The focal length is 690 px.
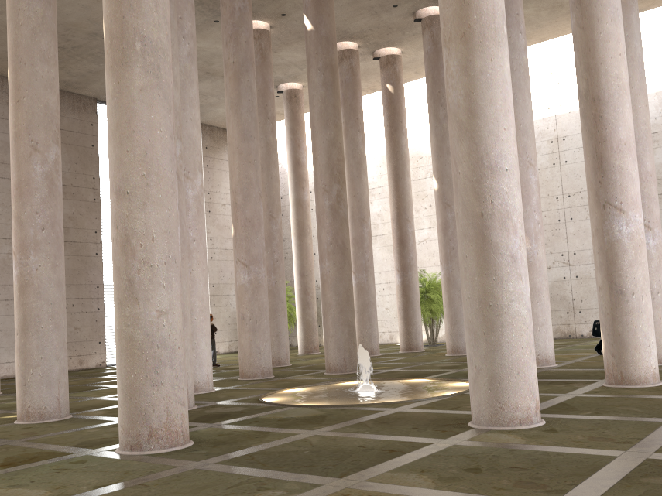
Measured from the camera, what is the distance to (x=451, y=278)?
66.2 ft

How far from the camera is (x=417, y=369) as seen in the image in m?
16.2

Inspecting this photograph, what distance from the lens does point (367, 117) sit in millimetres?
30705

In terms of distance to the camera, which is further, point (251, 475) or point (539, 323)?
point (539, 323)

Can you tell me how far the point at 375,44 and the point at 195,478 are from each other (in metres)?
19.7

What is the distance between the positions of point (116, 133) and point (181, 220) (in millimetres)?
3737

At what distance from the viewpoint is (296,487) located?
5709 millimetres

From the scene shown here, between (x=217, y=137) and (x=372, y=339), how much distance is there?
47.1 feet

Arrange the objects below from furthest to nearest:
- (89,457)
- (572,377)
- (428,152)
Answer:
1. (428,152)
2. (572,377)
3. (89,457)

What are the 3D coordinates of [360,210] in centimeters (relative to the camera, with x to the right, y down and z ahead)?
(97, -122, 2265)

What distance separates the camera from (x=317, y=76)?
55.9 feet

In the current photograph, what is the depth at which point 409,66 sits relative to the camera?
25.9 m

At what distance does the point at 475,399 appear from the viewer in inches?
315

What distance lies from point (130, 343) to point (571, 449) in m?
4.83

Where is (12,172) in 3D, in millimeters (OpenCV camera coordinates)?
(-5308, -1249, 11491)

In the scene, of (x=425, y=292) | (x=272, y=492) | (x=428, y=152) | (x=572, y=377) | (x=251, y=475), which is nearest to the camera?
(x=272, y=492)

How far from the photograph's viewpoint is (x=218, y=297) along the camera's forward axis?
31.0m

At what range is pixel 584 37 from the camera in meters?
11.2

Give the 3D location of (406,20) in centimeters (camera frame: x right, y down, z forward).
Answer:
(239, -717, 2172)

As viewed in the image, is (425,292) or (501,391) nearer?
(501,391)

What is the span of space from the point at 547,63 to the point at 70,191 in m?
18.5

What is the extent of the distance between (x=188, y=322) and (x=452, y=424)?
205 inches

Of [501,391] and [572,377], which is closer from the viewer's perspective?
[501,391]
